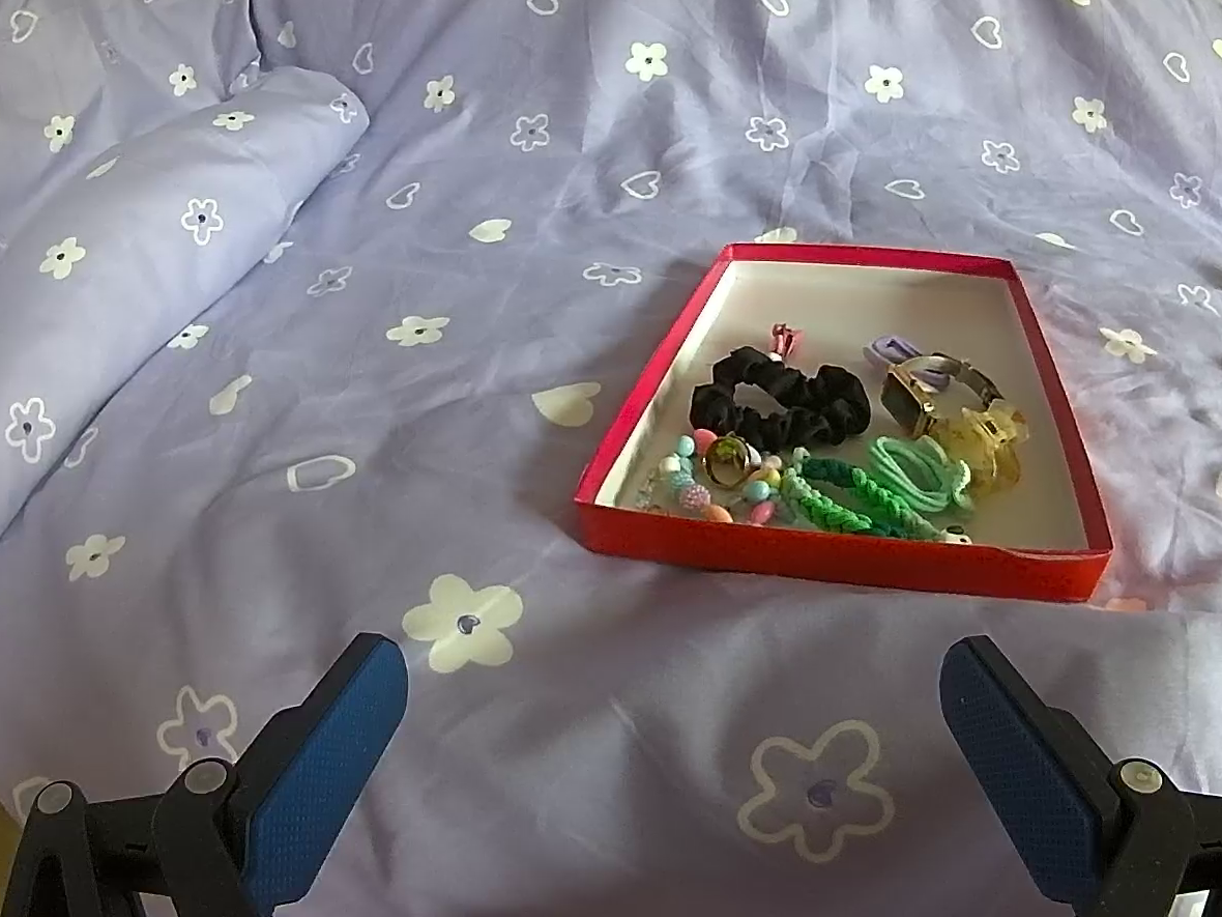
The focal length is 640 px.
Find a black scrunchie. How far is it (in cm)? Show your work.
Pixel: (826, 409)
Endpoints: (697, 387), (868, 424)
Size in pixels = √((868 - 697)² + (424 - 387)²) = 175 px
Actual size ≈ 8.5 cm
Distance from the camera = focal length · actual size / size in pixels = 640 · 8.5 / 175 = 31.1 cm
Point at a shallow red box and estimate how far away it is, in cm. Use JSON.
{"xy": [890, 297], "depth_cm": 41.7}
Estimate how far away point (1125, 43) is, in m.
0.461
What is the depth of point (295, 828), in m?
0.062
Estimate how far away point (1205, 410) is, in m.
0.295
